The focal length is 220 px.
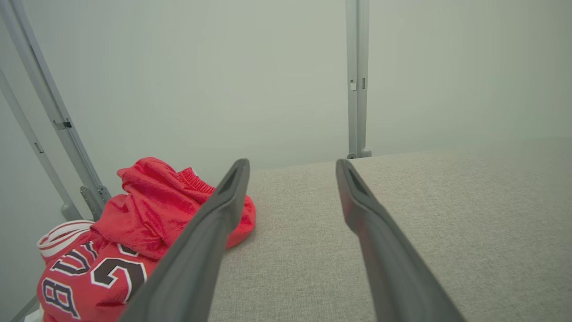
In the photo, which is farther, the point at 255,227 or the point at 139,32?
the point at 139,32

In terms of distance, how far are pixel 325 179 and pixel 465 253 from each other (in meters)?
0.231

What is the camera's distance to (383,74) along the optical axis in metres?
0.727

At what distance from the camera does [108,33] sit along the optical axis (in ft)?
2.101

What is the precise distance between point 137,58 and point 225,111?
1.024ft

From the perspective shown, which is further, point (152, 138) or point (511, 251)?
point (152, 138)

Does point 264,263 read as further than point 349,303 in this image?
Yes

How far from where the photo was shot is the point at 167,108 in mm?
737

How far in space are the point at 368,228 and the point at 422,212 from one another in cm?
29.0

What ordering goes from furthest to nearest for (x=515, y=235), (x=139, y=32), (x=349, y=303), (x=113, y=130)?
(x=113, y=130), (x=139, y=32), (x=515, y=235), (x=349, y=303)

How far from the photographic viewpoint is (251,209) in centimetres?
33.2

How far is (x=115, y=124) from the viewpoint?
753 mm

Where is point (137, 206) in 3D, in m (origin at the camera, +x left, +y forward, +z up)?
(0.185, 0.267, -0.066)

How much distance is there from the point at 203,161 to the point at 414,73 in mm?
807

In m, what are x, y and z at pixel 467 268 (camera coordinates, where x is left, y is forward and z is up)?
(-0.192, 0.223, -0.122)

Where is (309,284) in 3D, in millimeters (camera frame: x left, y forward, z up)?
(-24, 234, -142)

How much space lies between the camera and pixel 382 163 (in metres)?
0.456

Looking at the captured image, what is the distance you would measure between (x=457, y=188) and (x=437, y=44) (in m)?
0.580

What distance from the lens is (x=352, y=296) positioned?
0.711 ft

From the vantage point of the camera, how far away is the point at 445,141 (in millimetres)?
826

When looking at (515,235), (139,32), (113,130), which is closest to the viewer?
(515,235)

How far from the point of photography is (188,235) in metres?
0.066

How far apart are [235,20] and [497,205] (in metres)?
0.736
